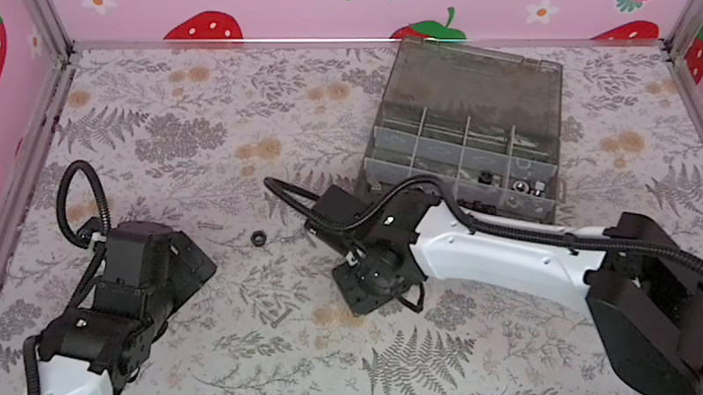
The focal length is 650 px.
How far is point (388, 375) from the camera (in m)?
0.85
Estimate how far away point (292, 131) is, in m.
1.12
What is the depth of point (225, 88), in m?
1.17
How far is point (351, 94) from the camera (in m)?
1.17
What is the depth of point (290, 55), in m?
1.23
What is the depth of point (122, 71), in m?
1.19
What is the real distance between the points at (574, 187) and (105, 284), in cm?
72.8
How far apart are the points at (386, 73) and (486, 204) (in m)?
0.31
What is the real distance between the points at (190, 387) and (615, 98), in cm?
84.7
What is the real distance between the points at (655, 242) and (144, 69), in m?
0.94
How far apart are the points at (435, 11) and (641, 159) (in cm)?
44.3
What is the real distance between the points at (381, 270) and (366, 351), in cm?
27.3
